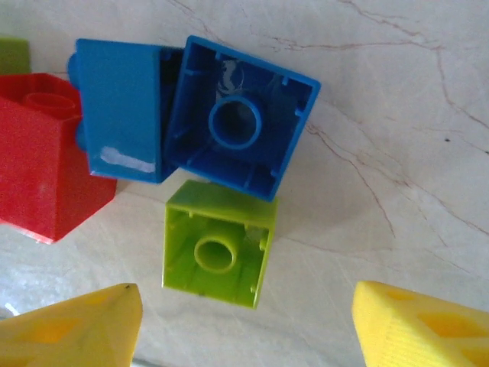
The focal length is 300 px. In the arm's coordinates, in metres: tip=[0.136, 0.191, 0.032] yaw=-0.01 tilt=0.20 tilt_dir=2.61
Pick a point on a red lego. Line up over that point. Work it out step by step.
Red lego: pixel (37, 174)
Where the gripper would land: (245, 297)
Offset right in the image ≈ -0.053 m
Offset up in the image ≈ 0.041 m
Image right, in the arm's axes = (cos(yaw), sin(yaw)) = (cos(-0.01), sin(-0.01)) = (1.000, -0.010)
Image up, in the arm's axes = (-sin(yaw), cos(yaw)) = (0.010, 1.000)
Move = offset right × image right + offset up × image up = -0.053 × (1.000, -0.010) + 0.041 × (0.010, 1.000) = (-0.053, 0.042) m
New position = tip + move = (0.136, 0.191) + (-0.053, 0.042) = (0.083, 0.233) m
Distance to move = √((-0.053)² + 0.042²) = 0.068 m
Lined up already (within 0.02 m)? 0.068 ≥ 0.02, so no
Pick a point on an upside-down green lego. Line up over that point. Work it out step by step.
Upside-down green lego: pixel (218, 245)
Where the gripper would land: (245, 297)
Offset right in the image ≈ -0.010 m
Offset up in the image ≈ 0.014 m
Image right, in the arm's axes = (cos(yaw), sin(yaw)) = (cos(-0.01), sin(-0.01)) = (1.000, -0.010)
Image up, in the arm's axes = (-sin(yaw), cos(yaw)) = (0.010, 1.000)
Move = offset right × image right + offset up × image up = -0.010 × (1.000, -0.010) + 0.014 × (0.010, 1.000) = (-0.010, 0.014) m
New position = tip + move = (0.136, 0.191) + (-0.010, 0.014) = (0.126, 0.205) m
Distance to move = √((-0.010)² + 0.014²) = 0.017 m
Lined up already (within 0.02 m)? 0.017 < 0.02, so yes
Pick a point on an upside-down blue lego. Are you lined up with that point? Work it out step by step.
Upside-down blue lego: pixel (241, 126)
Where the gripper would land: (245, 297)
Offset right in the image ≈ -0.003 m
Offset up in the image ≈ 0.050 m
Image right, in the arm's axes = (cos(yaw), sin(yaw)) = (cos(-0.01), sin(-0.01)) = (1.000, -0.010)
Image up, in the arm's axes = (-sin(yaw), cos(yaw)) = (0.010, 1.000)
Move = offset right × image right + offset up × image up = -0.003 × (1.000, -0.010) + 0.050 × (0.010, 1.000) = (-0.003, 0.050) m
New position = tip + move = (0.136, 0.191) + (-0.003, 0.050) = (0.133, 0.241) m
Distance to move = √((-0.003)² + 0.050²) = 0.050 m
Lined up (within 0.02 m)? 0.050 ≥ 0.02, so no
